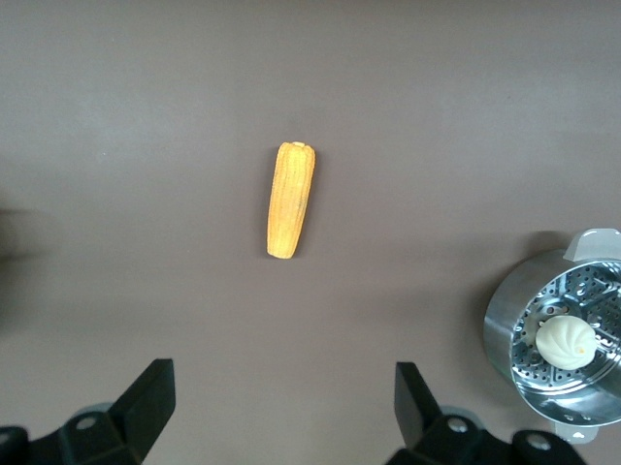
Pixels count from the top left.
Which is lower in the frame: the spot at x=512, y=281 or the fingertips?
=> The fingertips.
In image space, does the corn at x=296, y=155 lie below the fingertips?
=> Nope.
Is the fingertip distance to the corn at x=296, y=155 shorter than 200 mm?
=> Nope.
